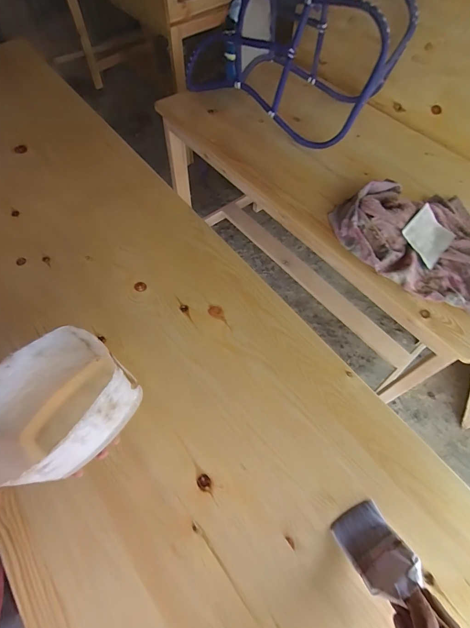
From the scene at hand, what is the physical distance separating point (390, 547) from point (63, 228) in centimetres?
84.9

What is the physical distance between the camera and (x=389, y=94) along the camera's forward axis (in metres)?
1.086

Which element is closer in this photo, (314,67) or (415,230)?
(415,230)

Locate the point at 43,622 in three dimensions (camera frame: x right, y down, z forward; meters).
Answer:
(-0.248, 0.398, 0.437)

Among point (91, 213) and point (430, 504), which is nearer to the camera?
point (430, 504)

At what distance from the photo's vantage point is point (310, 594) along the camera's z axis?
1.474 feet

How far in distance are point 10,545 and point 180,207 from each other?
701 mm

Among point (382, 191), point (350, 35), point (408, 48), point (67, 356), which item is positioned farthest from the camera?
point (350, 35)

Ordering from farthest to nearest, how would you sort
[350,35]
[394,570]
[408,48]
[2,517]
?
[350,35]
[408,48]
[2,517]
[394,570]

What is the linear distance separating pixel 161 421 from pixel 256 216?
1575 mm

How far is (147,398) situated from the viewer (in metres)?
0.595

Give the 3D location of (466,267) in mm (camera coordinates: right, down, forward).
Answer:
(546, -110, 767)

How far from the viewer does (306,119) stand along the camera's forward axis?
1104mm

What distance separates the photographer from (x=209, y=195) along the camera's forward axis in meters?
1.977

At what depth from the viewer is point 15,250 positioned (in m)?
0.736

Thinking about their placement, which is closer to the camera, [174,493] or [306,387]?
[174,493]

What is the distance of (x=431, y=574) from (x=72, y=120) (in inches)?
51.15

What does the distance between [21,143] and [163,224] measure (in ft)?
1.693

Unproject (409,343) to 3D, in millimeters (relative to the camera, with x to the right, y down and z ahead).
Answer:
(822, 136, 1537)

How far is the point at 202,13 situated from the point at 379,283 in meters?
1.636

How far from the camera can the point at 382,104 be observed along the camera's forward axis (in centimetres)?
111.6

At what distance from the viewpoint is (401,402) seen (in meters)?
1.417

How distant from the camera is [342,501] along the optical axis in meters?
0.506
